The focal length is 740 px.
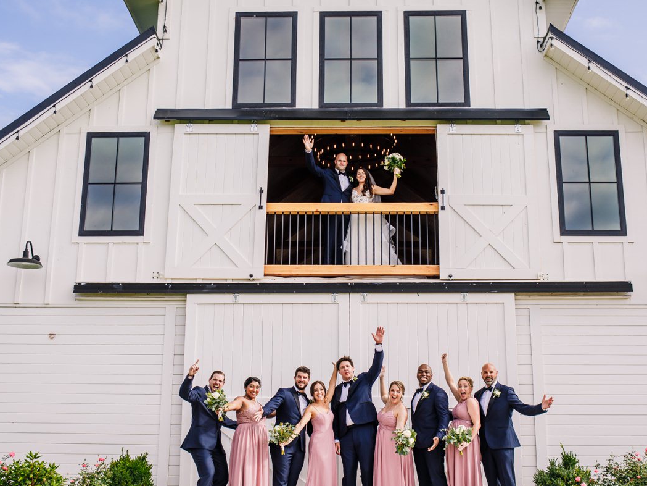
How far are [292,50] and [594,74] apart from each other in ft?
15.0

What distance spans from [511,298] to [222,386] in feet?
13.8

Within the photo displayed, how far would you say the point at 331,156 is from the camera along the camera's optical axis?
48.9ft

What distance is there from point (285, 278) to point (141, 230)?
2242mm

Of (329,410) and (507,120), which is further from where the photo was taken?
(507,120)

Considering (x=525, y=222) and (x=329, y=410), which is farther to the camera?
(x=525, y=222)

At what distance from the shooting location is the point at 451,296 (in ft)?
34.1

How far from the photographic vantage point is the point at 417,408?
8839mm

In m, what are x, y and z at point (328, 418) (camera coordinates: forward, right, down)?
(8.80, 0.06, 2.10)

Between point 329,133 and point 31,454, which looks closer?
point 31,454

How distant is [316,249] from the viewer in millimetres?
14428

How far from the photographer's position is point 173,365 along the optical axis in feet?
34.4

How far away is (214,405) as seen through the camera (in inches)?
335

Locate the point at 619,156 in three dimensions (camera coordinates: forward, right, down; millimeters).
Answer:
(10879, 4412, -1287)

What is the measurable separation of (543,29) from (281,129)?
437 centimetres

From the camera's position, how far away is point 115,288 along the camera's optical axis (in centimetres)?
1054

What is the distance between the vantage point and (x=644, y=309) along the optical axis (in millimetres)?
10357

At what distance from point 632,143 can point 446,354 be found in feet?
14.3

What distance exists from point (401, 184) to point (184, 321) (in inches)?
253

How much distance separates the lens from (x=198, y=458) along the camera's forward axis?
8.64m

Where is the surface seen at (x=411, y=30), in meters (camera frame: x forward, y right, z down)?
(11.62, 1.38, -3.33)
